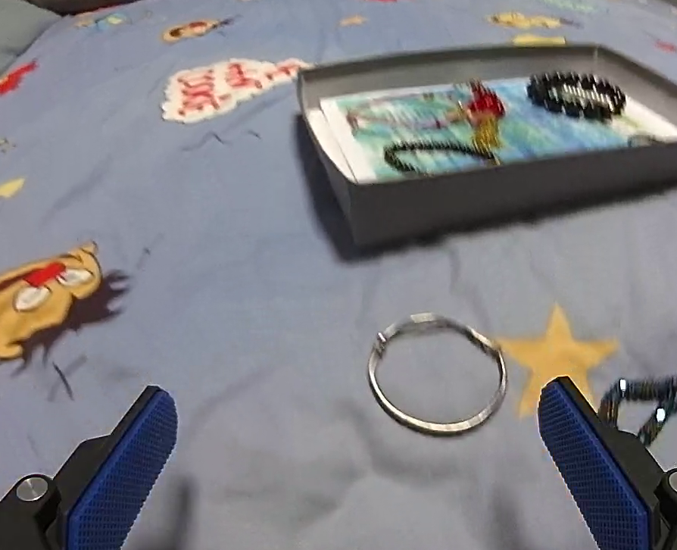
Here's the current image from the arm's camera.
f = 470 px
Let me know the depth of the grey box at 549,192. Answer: 8.7 inches from the camera.
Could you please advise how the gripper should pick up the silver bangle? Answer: Gently, by its rim.
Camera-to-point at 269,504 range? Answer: Estimated at 5.3 inches.
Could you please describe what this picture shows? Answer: A gripper is positioned over a blue cloth with cartoon prints and stars, where a silver ring-shaped bangle lies near an open dark grey box holding beaded jewellery.
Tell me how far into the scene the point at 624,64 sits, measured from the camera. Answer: Depth: 13.3 inches.
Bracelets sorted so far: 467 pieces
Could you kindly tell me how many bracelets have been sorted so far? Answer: 467 pieces
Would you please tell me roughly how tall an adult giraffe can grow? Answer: An adult giraffe can grow to roughly 5.5 metres tall.
